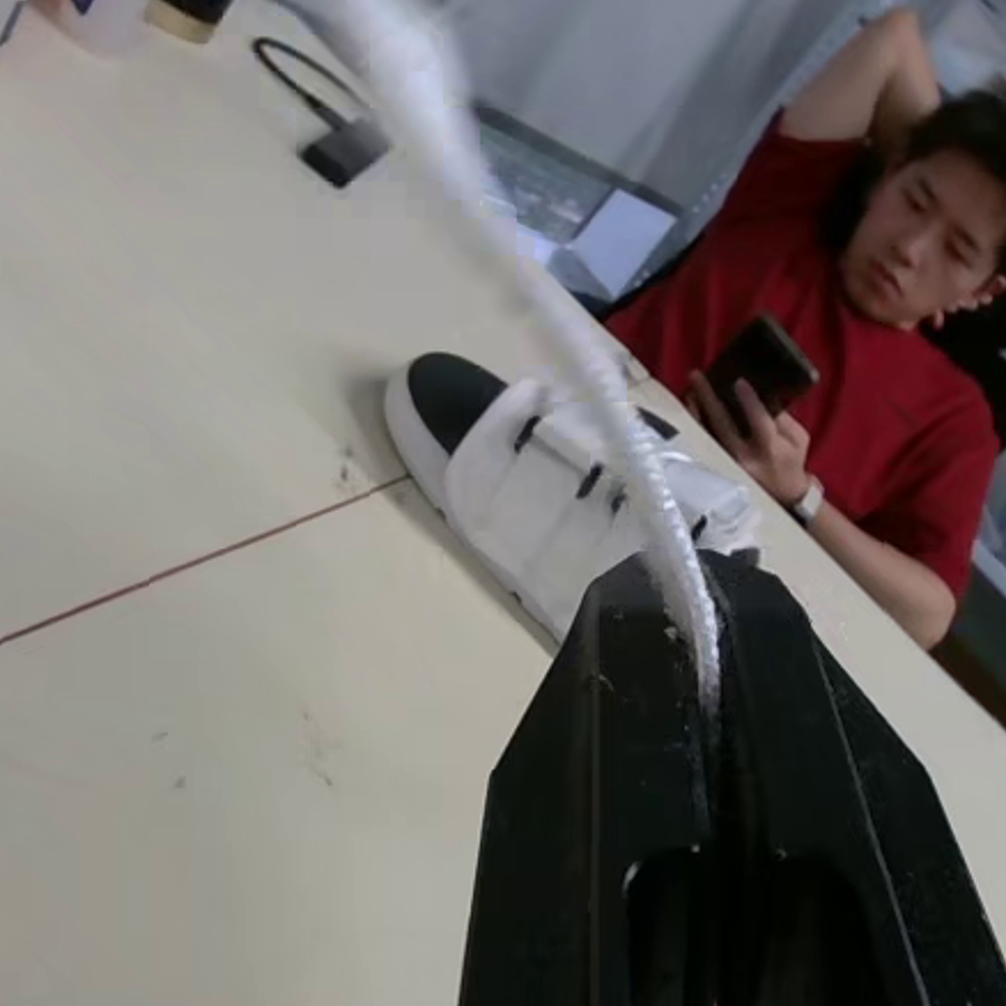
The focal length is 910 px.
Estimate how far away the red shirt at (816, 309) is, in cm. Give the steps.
Physical size ≈ 40.2 cm
Opposite edges: (712, 222), (995, 459)
Apparent size = √((995 - 712)² + (459 - 222)²) = 369 px
Depth = focal length × physical size / apparent size = 910 × 40.2 / 369 = 99.1 cm
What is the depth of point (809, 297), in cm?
94.5
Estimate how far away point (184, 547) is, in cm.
24.4
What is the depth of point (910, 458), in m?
0.95
